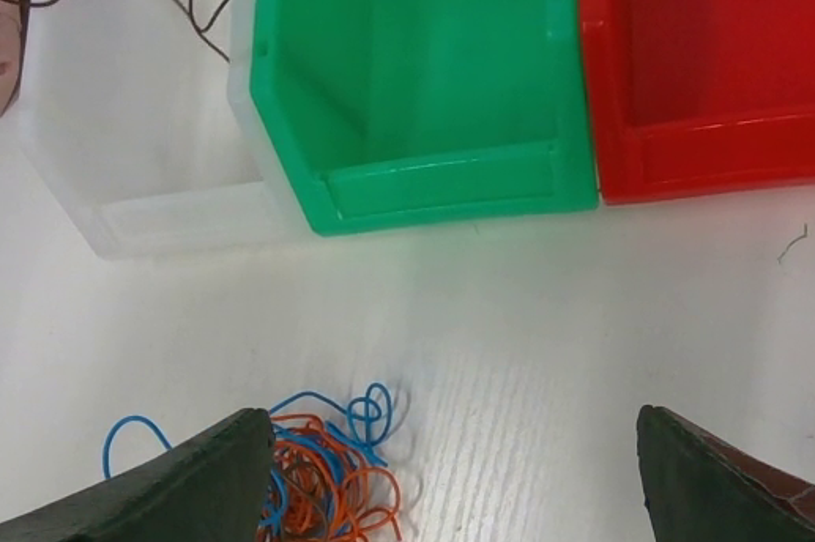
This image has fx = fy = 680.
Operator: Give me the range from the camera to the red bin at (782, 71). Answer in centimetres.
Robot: 26.3
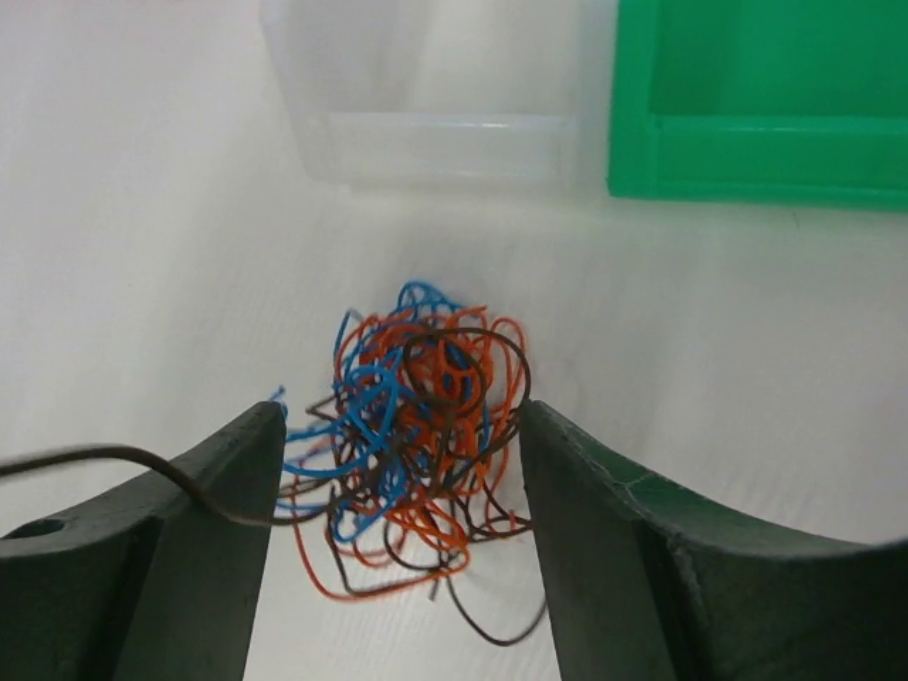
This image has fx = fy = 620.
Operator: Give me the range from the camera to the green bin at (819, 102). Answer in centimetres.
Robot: 21.6
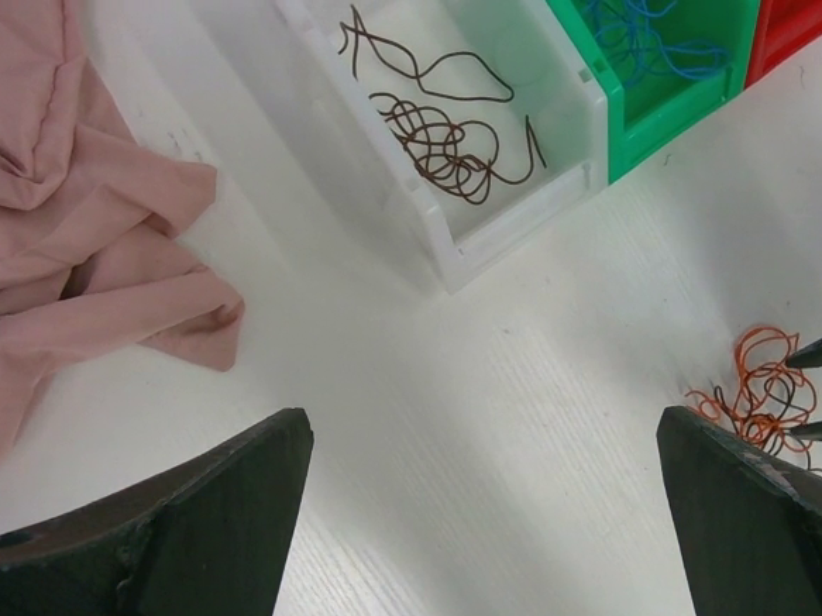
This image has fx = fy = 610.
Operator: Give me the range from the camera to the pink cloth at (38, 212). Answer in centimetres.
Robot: 28.7
